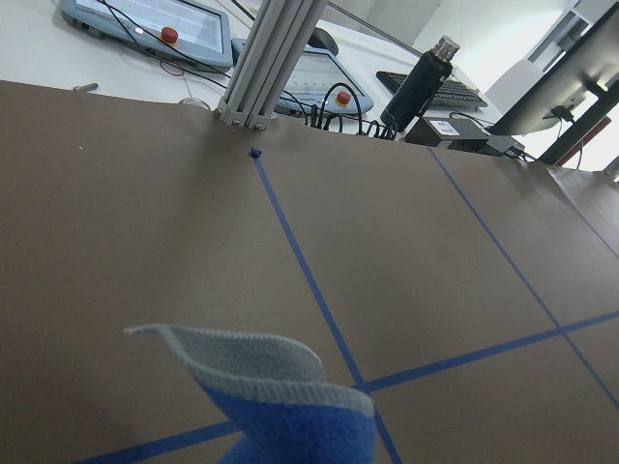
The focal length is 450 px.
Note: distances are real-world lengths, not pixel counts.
Between the point at (144,396) and the point at (502,198), the distance is 28.8 inches.
From where the picture was taken, the point at (297,129) is about 27.0 inches away.
The point at (154,30) sits deeper in the scene than the point at (144,396), by 19.5 inches.
The additional distance from the camera to the point at (502,198), beyond the point at (270,26), is 13.3 inches.
In this image, the depth of the point at (57,71) is roughly 27.2 inches.
